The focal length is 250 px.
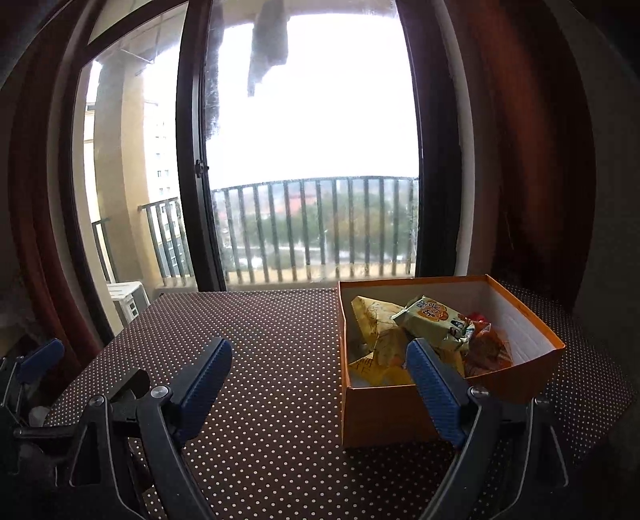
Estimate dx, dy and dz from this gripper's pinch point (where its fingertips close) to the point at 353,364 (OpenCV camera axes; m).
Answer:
(0.037, 0.062, 0.126)

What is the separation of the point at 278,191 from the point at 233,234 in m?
0.217

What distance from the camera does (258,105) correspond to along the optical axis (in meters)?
0.631

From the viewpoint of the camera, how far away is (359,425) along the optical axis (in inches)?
8.32

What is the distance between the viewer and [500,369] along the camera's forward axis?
211mm

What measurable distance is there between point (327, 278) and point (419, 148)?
543 mm

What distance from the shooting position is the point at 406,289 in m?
0.396

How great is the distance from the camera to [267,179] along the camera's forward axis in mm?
734

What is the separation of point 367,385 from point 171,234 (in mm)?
2519

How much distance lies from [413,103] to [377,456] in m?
0.885

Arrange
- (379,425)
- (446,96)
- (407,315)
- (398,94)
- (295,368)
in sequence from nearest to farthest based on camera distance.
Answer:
(379,425) → (407,315) → (295,368) → (446,96) → (398,94)

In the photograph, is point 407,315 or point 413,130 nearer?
point 407,315

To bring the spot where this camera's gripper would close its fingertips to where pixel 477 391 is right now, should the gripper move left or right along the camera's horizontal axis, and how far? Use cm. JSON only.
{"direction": "right", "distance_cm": 5.4}

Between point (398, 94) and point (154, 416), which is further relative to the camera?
point (398, 94)

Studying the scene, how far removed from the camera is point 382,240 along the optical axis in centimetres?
80.8

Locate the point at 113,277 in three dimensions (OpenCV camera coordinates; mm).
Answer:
(-2298, 36, 2064)

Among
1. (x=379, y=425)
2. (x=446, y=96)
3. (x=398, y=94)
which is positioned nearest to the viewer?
(x=379, y=425)

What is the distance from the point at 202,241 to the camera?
0.733 metres

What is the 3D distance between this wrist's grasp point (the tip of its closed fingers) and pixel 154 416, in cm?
9.2

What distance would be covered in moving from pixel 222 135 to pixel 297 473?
34.07 inches

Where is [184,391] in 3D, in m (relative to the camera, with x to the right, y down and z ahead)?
(-0.045, 0.040, 0.068)

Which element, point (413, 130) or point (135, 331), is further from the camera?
point (413, 130)

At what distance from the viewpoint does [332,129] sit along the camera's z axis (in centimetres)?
66.7

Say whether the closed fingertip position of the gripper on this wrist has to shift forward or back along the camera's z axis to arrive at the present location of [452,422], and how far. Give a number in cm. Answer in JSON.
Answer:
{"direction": "back", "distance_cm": 6.7}

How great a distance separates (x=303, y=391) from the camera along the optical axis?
0.331 m

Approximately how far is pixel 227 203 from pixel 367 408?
2.473 feet

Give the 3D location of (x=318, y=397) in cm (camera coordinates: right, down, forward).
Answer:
(0.0, 17.3, 31.7)
